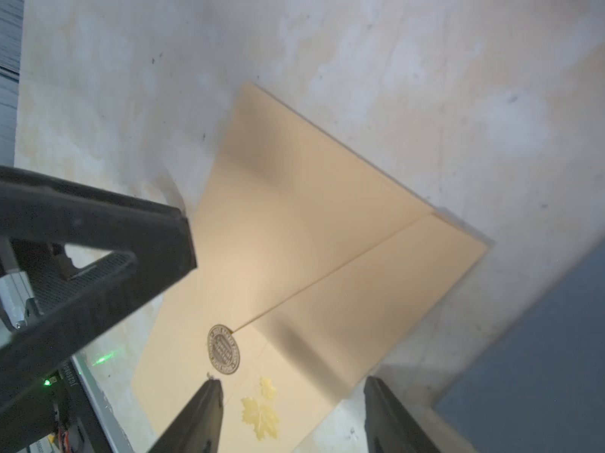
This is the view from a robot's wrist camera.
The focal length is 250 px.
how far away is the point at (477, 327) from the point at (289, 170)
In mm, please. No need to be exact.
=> 81 millimetres.
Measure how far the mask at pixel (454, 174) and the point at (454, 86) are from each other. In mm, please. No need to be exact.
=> I'd need a view that shows the mask, and this one doesn't.
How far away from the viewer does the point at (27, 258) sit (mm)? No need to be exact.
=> 105 millimetres.
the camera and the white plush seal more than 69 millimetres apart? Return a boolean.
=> I can't answer that: there isn't a white plush seal in the photo.
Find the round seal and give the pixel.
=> (223, 350)
